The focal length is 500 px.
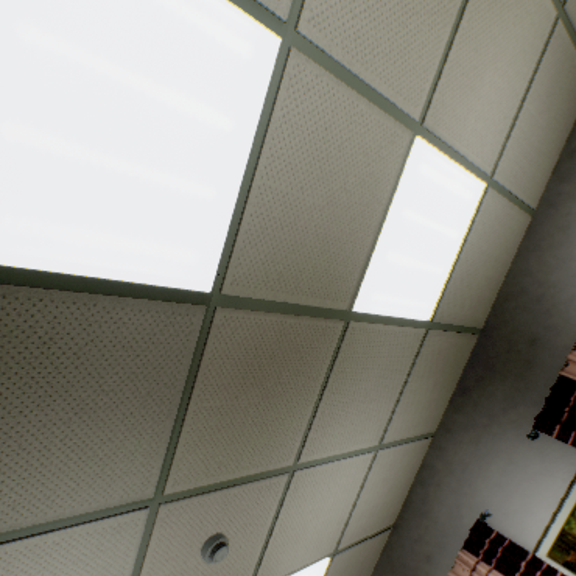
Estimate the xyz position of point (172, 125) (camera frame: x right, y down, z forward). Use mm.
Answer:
(-386, -518, 1711)

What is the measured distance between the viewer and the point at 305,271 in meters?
2.43

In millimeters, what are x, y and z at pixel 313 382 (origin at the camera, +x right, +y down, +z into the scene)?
(139, 546, 2785)

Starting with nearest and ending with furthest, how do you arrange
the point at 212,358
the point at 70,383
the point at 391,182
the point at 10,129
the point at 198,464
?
1. the point at 10,129
2. the point at 70,383
3. the point at 212,358
4. the point at 198,464
5. the point at 391,182

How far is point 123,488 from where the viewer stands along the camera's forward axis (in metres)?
2.02

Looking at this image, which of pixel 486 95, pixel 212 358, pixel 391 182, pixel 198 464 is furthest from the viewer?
pixel 486 95

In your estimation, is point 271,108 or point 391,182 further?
point 391,182

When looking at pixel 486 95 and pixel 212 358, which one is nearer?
pixel 212 358

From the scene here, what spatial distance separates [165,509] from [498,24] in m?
3.02

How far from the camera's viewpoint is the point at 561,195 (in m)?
4.10

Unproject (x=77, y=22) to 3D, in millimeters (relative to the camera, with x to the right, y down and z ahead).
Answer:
(-570, -696, 1427)

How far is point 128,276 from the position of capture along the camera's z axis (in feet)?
5.74

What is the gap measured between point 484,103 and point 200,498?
8.85 feet

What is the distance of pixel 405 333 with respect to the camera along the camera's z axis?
3364mm

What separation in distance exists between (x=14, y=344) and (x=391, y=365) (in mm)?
2450

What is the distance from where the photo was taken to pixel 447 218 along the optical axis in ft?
10.6

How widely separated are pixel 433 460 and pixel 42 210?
158 inches

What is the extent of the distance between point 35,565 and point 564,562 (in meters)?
3.76

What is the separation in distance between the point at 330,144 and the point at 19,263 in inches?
54.1

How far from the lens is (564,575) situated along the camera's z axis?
3.56m

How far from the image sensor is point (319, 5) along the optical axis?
2.01m

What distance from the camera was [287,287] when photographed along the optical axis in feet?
7.76

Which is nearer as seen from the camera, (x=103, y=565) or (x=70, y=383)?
(x=70, y=383)
